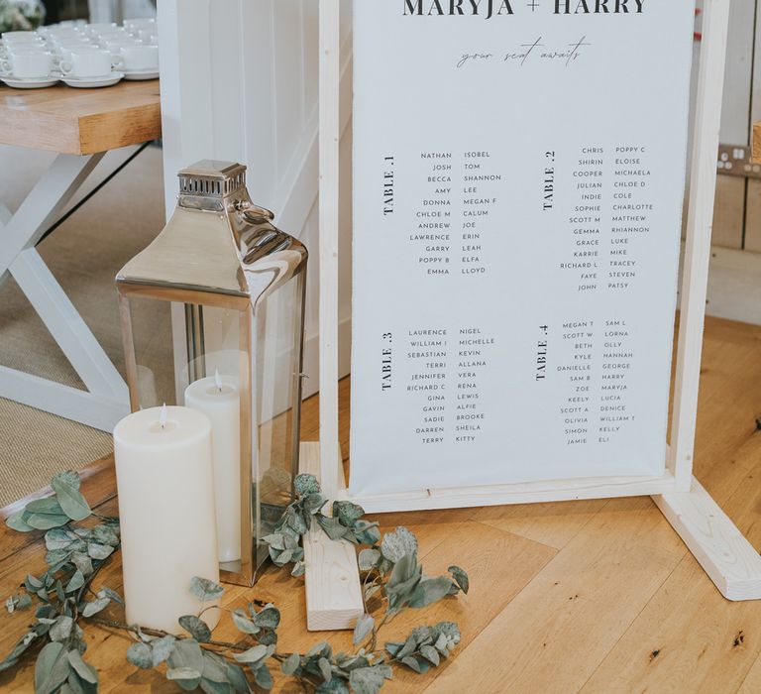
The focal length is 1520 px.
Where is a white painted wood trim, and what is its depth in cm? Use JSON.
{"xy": [513, 492], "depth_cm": 209.8}
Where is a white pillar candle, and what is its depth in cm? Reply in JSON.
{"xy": [165, 514], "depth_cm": 178.8}
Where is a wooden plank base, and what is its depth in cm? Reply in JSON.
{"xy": [328, 569], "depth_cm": 195.6}
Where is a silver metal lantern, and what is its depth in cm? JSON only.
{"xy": [223, 348], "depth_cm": 191.3}
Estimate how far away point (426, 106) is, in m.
1.92
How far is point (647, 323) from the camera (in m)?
2.05
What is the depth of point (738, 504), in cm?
218.1
